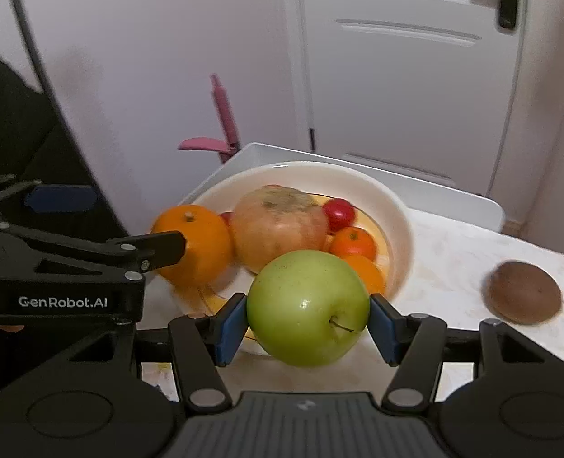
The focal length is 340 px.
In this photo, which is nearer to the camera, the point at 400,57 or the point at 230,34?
the point at 230,34

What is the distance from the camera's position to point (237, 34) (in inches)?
35.06

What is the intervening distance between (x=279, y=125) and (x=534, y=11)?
1002mm

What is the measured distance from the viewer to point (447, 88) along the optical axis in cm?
93.7

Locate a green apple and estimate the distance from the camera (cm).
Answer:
[307, 309], 11.3 cm

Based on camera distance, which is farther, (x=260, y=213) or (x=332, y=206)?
(x=332, y=206)

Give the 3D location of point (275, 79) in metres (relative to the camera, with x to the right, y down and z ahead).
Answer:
(-0.029, -0.538, 1.130)

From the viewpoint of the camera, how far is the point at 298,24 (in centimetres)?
105.2

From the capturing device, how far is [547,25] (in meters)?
0.602

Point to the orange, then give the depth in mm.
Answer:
(195,243), 217 mm

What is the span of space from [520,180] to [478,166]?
6.71 inches

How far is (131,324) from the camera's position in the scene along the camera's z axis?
3.51 inches

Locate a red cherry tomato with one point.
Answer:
(339, 214)

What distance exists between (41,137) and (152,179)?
399 millimetres

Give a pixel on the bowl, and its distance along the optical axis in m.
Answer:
(400,223), 0.253 m

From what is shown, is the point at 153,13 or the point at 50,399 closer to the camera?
the point at 50,399

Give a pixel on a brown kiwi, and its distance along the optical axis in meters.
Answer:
(524, 297), 0.187 meters

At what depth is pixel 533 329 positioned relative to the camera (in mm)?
193

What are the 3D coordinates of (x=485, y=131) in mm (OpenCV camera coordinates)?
(682, -330, 955)

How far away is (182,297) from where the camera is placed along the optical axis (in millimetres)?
226

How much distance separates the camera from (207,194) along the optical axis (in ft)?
1.003

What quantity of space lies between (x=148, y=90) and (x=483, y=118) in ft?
3.321
